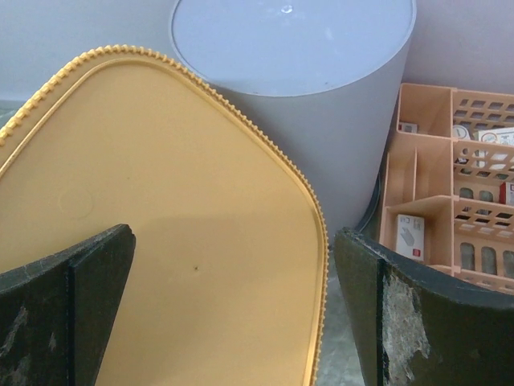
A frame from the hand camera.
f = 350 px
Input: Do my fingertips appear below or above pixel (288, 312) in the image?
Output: Above
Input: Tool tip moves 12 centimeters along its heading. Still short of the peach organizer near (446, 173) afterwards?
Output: Yes
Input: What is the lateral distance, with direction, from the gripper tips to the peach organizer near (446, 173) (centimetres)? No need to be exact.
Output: 24 right
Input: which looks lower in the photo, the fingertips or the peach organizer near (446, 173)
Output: The fingertips
